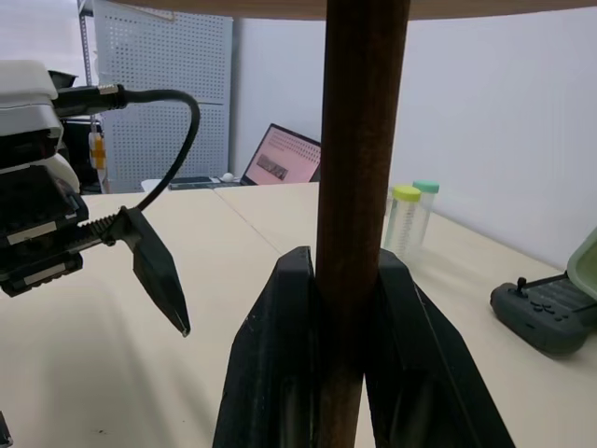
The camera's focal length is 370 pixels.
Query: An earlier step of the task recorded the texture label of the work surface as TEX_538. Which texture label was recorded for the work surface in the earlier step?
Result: The recorded texture label was TEX_538.
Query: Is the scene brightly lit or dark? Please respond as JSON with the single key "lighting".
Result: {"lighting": "brightly lit"}
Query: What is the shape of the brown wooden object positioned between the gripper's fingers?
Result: Long and cylindrical
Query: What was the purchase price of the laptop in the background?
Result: The photo cannot show this.
Query: Could you check which is nearer to the camera, the spot at pixel x=108, y=107 or the rod near x=359, y=140?
Result: the rod near x=359, y=140
